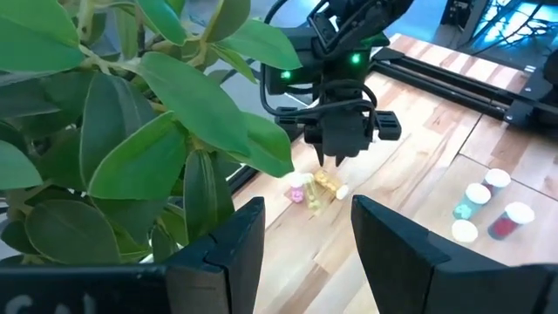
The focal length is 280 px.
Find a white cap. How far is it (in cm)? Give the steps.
Position in the image: (464, 229)
Edge pixels: (452, 231), (477, 231)
Apparent span = 477 − 452 = 25 px
Real span ≈ 2.9 cm
Depth = focal length × real span ÷ apparent span = 280 × 2.9 ÷ 25 = 32.5 cm
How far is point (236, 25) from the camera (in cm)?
10.7
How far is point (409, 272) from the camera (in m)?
0.066
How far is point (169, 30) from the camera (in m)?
0.091
